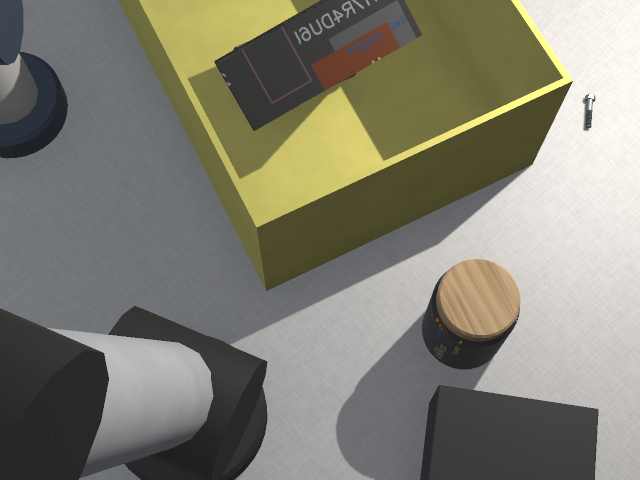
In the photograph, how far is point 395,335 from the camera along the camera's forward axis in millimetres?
943

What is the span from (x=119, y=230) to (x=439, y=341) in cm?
33.5

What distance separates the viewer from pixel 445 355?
900 mm

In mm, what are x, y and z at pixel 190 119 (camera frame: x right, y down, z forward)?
(-119, -111, 912)

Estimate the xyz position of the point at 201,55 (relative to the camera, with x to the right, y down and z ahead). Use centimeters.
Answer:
(-12.5, -19.5, 104.6)

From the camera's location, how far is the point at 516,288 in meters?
0.844

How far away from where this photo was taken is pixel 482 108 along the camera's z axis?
102.5cm

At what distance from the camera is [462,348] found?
0.858m

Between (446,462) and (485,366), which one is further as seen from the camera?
(485,366)

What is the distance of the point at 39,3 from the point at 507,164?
53.0cm

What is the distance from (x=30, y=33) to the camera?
105.8 centimetres

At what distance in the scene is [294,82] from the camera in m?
0.867

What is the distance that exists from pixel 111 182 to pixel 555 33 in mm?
494

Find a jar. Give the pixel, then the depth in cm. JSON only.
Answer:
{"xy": [470, 313], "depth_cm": 83.6}

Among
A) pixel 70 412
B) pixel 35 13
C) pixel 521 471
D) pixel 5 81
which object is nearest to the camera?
pixel 70 412

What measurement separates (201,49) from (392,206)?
0.291 m

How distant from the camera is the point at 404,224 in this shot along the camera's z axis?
0.979 m

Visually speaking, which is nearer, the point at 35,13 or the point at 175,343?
the point at 175,343
